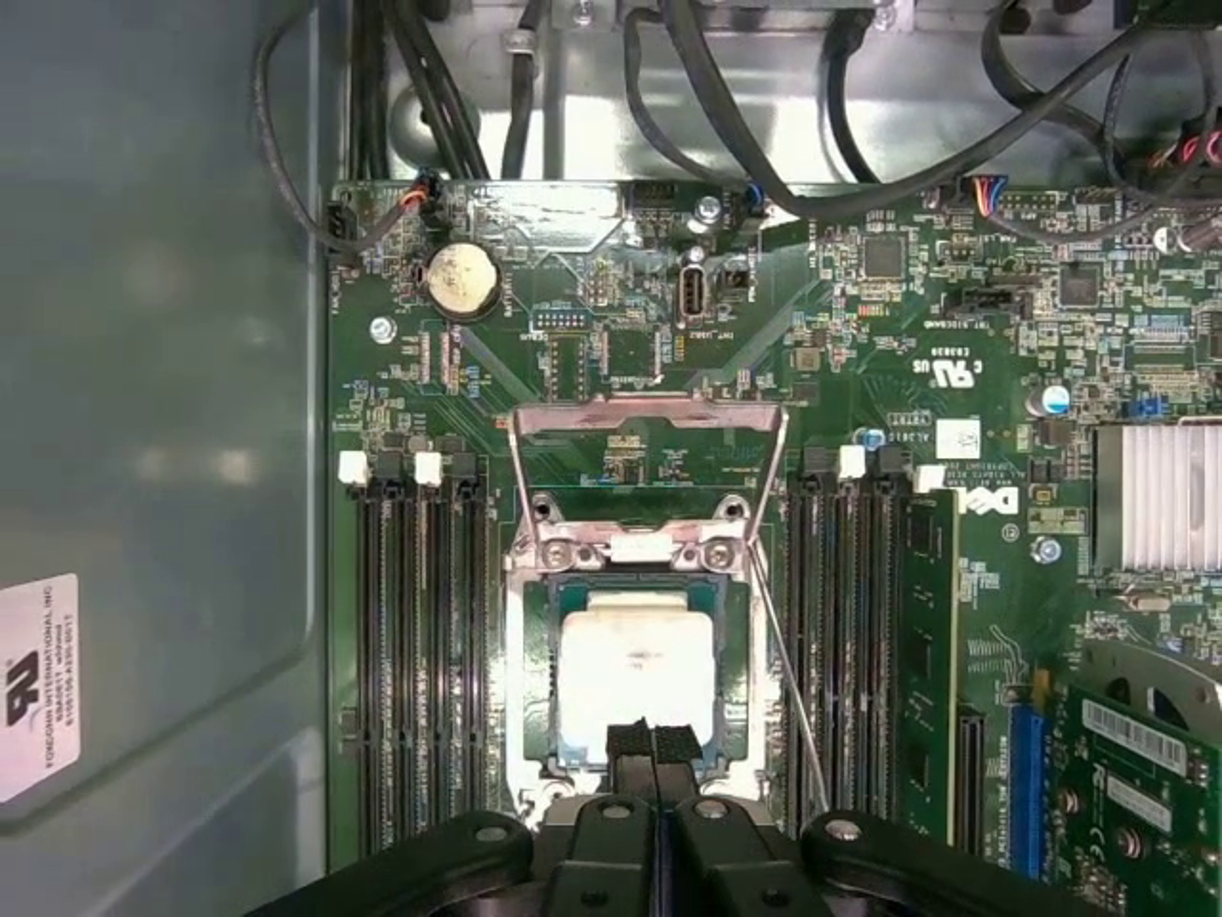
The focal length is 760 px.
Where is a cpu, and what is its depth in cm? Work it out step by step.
Position in the image: (634, 669)
Edges: (556, 679), (716, 679)
Span in pixels = 716 - 556 = 160 px
Physical span ≈ 4.6 cm
Depth = focal length * physical span / span in pixels = 760 * 4.6 / 160 = 21.8 cm
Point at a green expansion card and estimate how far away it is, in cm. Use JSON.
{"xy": [1127, 767], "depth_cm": 17.9}
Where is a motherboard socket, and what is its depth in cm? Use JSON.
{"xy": [539, 669], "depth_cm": 22.2}
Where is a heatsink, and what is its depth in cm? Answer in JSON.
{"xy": [1159, 497], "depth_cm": 21.1}
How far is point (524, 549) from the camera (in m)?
0.221
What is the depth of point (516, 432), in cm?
21.8
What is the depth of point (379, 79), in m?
0.237
